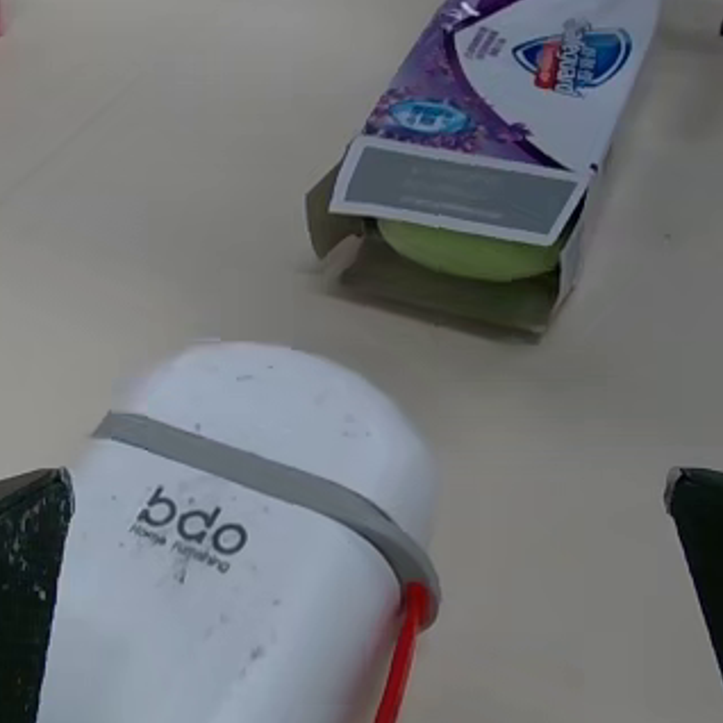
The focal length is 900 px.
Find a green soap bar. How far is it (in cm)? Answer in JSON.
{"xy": [469, 246], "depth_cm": 21.7}
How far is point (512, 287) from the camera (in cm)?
23.6
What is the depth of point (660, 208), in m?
0.250
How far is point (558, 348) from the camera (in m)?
0.222
